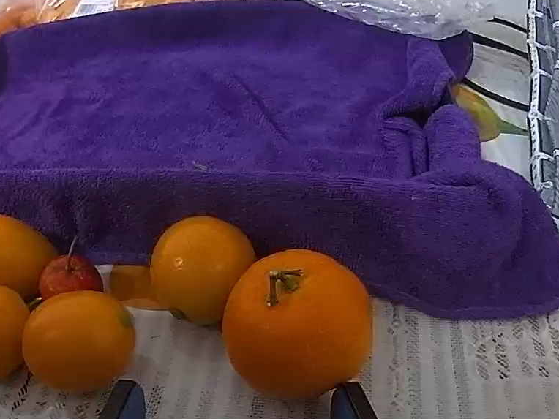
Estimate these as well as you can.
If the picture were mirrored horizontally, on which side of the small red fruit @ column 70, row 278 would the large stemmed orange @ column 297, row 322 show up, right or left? left
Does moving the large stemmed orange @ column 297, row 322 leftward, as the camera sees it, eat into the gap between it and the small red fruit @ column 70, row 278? yes
